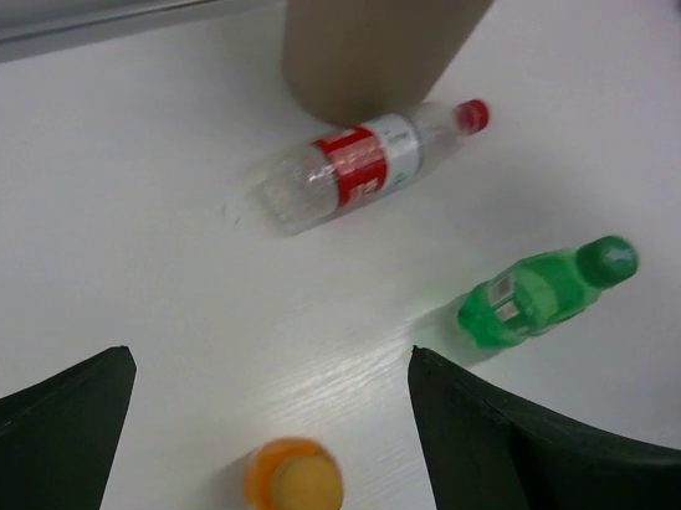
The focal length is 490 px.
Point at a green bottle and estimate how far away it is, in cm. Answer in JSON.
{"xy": [547, 288], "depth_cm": 33.4}
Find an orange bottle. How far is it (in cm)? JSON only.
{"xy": [292, 484], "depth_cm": 26.5}
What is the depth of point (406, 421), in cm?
40.3
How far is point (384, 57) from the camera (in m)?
0.393
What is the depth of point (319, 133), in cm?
48.4
